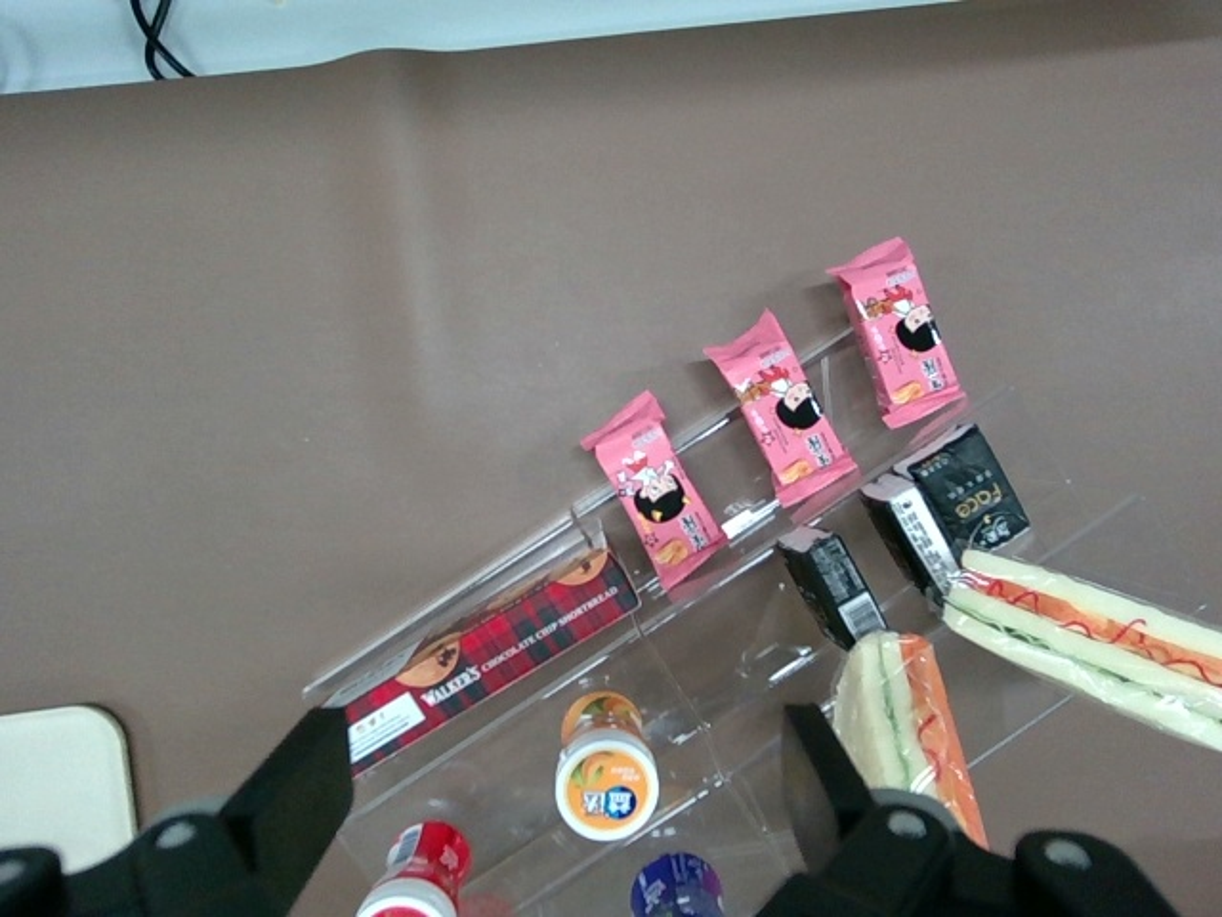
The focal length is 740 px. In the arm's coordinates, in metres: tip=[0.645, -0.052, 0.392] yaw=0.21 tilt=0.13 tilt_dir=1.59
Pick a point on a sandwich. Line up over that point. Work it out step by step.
Sandwich: at (1098, 648)
Where the gripper would land: (597, 531)
Gap right in the picture ~ 0.246 m
Gap up in the picture ~ -0.043 m
Picture right, in the arm's axes = (cos(yaw), sin(yaw)) = (cos(0.21), sin(0.21)) = (0.978, 0.208)
Picture up, in the arm's axes = (-sin(yaw), cos(yaw)) = (-0.208, 0.978)
Move = gap right * picture right + gap up * picture up = 0.246 * (0.978, 0.208) + (-0.043) * (-0.208, 0.978) = (0.250, 0.009) m
New position = tip + move = (0.645, -0.052) + (0.250, 0.009) = (0.895, -0.043) m
Distance to move = sqrt(0.250**2 + 0.009**2) = 0.250 m
Lined up already (within 0.02 m)? 0.250 >= 0.02, so no
